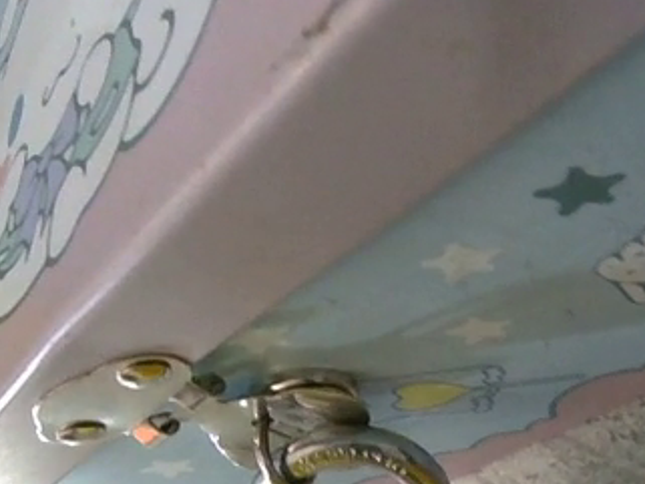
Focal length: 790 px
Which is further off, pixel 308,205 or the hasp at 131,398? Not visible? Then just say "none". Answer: the hasp at 131,398
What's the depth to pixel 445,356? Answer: about 8.4 centimeters
